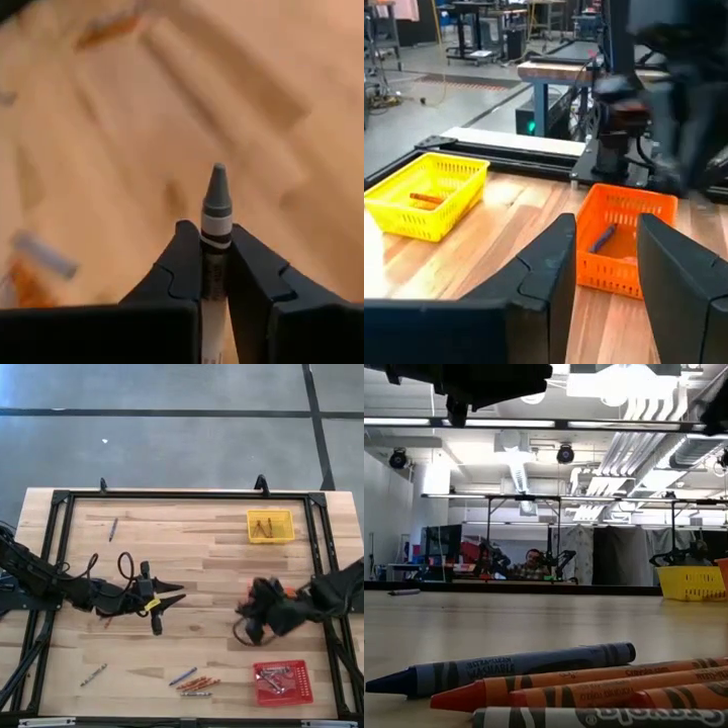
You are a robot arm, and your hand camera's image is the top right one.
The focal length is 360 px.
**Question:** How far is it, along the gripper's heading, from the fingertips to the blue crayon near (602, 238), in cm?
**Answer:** Roughly 30.4 cm.

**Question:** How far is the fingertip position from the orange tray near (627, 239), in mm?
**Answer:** I'd put it at 373 mm.

